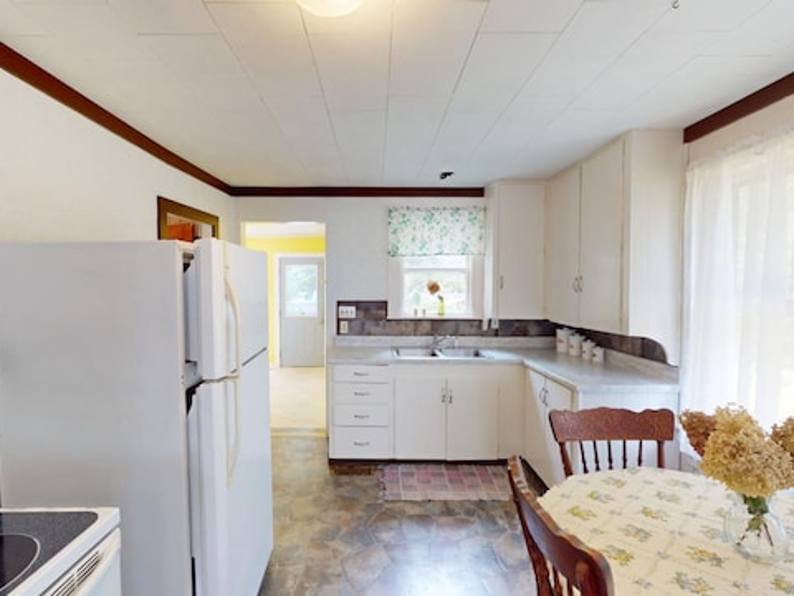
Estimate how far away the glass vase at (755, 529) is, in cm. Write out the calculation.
Opposite edges: (724, 518), (787, 546)
True size ≈ 17.1 cm
Size in pixels = √((787 − 724)² + (546 − 518)²) = 69 px
Focal length ≈ 440 px
Depth = focal length × true size / size in pixels = 440 × 17.1 / 69 = 109.0 cm
